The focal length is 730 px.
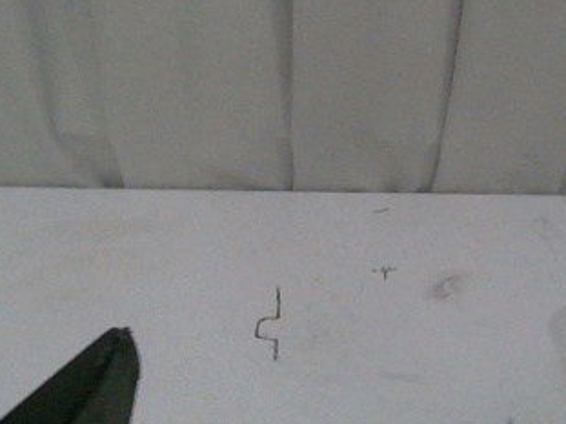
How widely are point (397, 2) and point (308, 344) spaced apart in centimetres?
24.4

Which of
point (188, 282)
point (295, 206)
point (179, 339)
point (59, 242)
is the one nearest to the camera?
point (179, 339)

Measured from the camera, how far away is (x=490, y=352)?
1.520ft

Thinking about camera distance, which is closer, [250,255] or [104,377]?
[104,377]

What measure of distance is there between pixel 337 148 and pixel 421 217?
9.0 centimetres

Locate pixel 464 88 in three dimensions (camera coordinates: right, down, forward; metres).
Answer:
(0.139, -0.095, 0.544)

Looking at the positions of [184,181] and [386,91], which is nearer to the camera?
[386,91]

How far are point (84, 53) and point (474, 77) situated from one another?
11.60 inches

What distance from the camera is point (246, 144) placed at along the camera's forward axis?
23.65 inches

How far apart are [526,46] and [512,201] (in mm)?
153

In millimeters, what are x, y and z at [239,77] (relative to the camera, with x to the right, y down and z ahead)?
(-33, -103, 556)

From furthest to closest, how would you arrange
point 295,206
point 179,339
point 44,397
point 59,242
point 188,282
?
point 295,206 > point 59,242 > point 188,282 > point 179,339 > point 44,397

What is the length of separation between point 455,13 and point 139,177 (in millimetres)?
299

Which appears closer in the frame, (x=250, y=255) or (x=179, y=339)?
(x=179, y=339)

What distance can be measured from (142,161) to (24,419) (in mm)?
549

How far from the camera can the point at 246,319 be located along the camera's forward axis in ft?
1.643

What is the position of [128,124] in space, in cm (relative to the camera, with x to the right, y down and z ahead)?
(-12.3, -7.0, 58.9)

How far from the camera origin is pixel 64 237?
0.592m

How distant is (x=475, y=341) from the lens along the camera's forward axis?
18.59 inches

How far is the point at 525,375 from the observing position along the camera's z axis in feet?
1.459

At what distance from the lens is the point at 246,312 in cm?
50.6

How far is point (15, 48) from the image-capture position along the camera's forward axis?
0.545m

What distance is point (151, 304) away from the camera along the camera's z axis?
51.7 cm
